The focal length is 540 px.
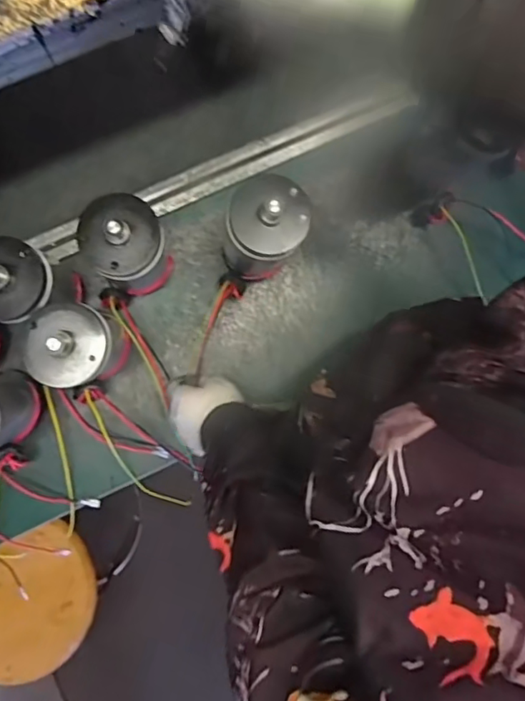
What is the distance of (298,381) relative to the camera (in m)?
0.767

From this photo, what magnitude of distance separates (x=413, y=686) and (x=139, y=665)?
1566 mm

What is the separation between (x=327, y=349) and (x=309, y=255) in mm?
133

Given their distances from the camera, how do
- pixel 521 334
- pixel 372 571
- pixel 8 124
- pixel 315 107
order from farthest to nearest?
pixel 315 107, pixel 8 124, pixel 521 334, pixel 372 571

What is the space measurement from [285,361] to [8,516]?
40.3cm

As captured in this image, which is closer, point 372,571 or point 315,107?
point 372,571

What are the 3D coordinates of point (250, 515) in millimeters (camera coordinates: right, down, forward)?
(-12, 132, 477)

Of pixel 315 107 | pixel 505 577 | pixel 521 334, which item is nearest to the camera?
pixel 505 577

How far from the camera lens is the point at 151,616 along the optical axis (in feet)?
5.201

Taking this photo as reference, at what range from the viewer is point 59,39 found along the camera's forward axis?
0.339 meters

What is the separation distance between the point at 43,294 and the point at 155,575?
123.6 cm

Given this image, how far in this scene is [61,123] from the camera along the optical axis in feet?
2.268

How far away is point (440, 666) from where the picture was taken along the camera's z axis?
246mm

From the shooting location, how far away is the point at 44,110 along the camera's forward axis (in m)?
0.676

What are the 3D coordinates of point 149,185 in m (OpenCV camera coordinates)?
(-0.159, -0.233, 0.723)

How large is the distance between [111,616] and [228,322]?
1.144 m

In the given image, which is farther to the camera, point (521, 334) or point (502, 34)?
point (521, 334)

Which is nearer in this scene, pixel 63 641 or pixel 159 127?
pixel 159 127

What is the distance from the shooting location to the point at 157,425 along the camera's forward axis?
72.5 centimetres

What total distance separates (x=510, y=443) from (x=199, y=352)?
0.478 metres

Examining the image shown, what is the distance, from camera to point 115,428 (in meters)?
0.715

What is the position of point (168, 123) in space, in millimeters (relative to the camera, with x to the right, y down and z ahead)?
(-135, -326, 729)

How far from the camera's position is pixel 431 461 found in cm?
30.9
